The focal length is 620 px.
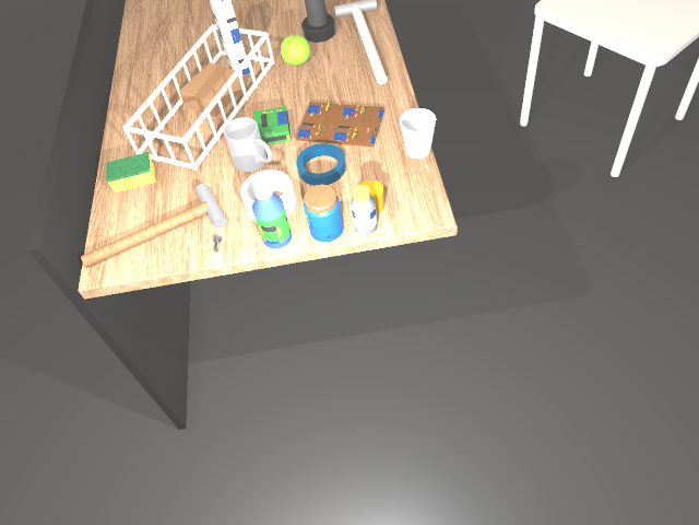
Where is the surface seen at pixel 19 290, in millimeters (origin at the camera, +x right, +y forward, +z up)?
(-1085, 2026, -91)

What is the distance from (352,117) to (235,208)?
338 mm

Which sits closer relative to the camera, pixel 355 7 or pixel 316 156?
pixel 316 156

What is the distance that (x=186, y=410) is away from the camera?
5.578 ft

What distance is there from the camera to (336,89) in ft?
4.74

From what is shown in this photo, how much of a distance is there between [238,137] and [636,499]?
1.23 metres

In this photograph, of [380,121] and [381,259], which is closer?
[380,121]

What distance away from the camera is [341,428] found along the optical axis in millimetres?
1628

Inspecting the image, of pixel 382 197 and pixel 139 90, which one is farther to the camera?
pixel 139 90

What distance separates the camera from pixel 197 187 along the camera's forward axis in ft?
4.14

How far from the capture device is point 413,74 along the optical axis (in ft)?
8.16

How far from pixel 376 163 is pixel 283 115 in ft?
0.81

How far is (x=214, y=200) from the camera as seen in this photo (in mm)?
1237

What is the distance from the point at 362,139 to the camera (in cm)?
131.8

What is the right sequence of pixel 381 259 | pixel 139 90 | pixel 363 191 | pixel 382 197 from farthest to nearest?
pixel 381 259
pixel 139 90
pixel 382 197
pixel 363 191

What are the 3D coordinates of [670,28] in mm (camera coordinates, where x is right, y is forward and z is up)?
(913, 1756, 664)

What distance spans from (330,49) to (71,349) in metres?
1.17

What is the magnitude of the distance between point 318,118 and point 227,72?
26.2 centimetres

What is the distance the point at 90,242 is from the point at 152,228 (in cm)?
13.9

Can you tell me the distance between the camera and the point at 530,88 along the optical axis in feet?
6.92

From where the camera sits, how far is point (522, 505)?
1466mm

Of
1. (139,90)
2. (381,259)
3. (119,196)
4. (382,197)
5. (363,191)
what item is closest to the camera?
(363,191)

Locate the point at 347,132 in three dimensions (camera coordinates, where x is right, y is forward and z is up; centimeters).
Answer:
(-0.4, 133.5, 28.0)
